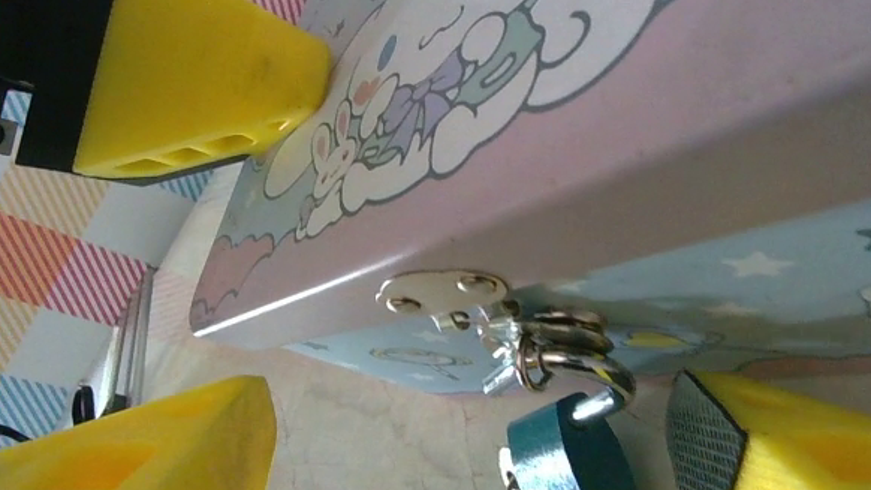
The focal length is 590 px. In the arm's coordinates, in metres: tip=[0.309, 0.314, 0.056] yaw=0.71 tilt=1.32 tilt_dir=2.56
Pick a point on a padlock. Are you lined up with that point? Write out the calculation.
Padlock: pixel (566, 480)
Spot straight below the gripper: (559, 435)
Offset right in the image ~ 0.000 m
Offset up in the image ~ -0.008 m
Image right, in the arm's axes = (cos(yaw), sin(yaw)) = (cos(0.71), sin(0.71)) = (0.758, 0.652)
Image up, in the arm's axes = (-sin(yaw), cos(yaw)) = (-0.652, 0.758)
Move = offset right * image right + offset up * image up = 0.000 * (0.758, 0.652) + (-0.008) * (-0.652, 0.758) = (0.005, -0.006) m
Target = tip + move = (0.309, 0.314) + (0.005, -0.006) = (0.314, 0.308) m
Distance to move = sqrt(0.005**2 + (-0.006)**2) = 0.008 m
Lined up (within 0.02 m)? 0.008 < 0.02, so yes
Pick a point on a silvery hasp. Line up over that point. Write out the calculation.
Silvery hasp: pixel (439, 292)
Spot straight below the gripper: (559, 435)
Offset right in the image ~ 0.015 m, after correcting for the viewing angle (in raw pixels, the point is left of the landing spot)
Offset up in the image ~ 0.005 m
Image right, in the arm's axes = (cos(yaw), sin(yaw)) = (cos(0.71), sin(0.71)) = (0.758, 0.652)
Image up, in the arm's axes = (-sin(yaw), cos(yaw)) = (-0.652, 0.758)
Move = offset right * image right + offset up * image up = 0.015 * (0.758, 0.652) + 0.005 * (-0.652, 0.758) = (0.008, 0.014) m
Target = tip + move = (0.309, 0.314) + (0.008, 0.014) = (0.317, 0.328) m
Distance to move = sqrt(0.008**2 + 0.014**2) = 0.016 m
Lined up already (within 0.02 m)? 0.016 < 0.02, so yes
